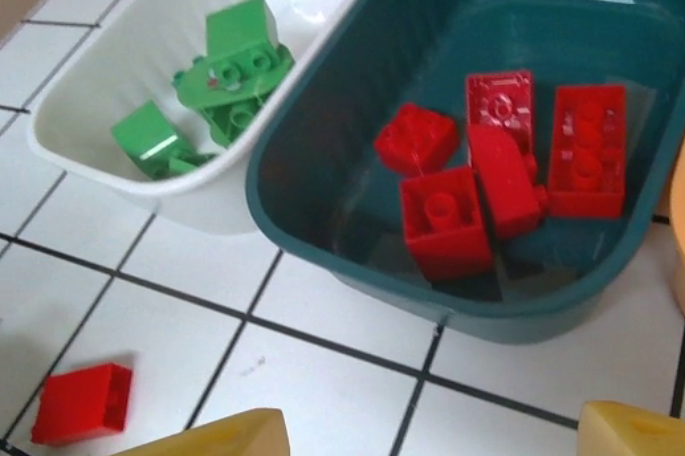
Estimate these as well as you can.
Is the teal container at x=575, y=1's pixel x-coordinate greater than half the image width?
=> yes
Rotate the picture 90 degrees clockwise: which edge, bottom or top, is the red lego at x=84, y=402 now closer to?
=> top
In pixel coordinates with the origin at the top-left and y increasing downward, which has the larger y value: the small green lego at x=149, y=138 or the red lego at x=84, y=402?
=> the red lego
Which half of the frame is the better place to drop a tool that must not touch the part of the teal container at x=575, y=1, left or right?
=> left
